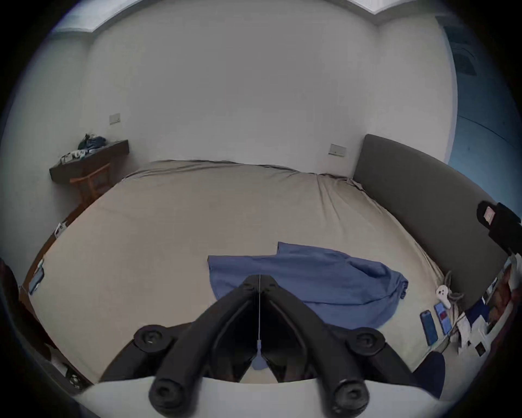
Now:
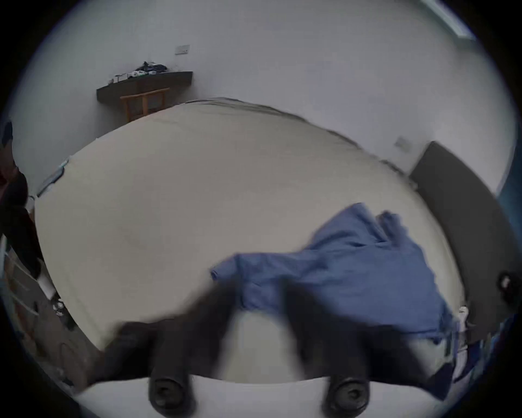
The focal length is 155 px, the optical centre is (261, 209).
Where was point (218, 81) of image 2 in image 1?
[151, 145]
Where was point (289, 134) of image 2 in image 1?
[213, 193]
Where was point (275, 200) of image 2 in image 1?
[195, 275]
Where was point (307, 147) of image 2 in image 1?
[229, 203]
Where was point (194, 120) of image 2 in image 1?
[133, 202]
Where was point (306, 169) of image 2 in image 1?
[224, 232]
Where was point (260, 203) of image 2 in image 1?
[184, 281]
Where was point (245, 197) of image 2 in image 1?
[174, 279]
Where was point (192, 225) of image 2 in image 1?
[144, 308]
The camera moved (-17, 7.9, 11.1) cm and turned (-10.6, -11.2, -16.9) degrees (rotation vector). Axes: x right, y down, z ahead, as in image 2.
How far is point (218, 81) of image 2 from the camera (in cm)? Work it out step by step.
Same point in image 1: (151, 145)
Lens distortion: too large to triangulate
Estimated depth ≈ 101.6 cm
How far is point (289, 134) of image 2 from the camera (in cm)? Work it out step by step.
Same point in image 1: (213, 193)
Lens distortion: too large to triangulate
Estimated depth ≈ 66.0 cm
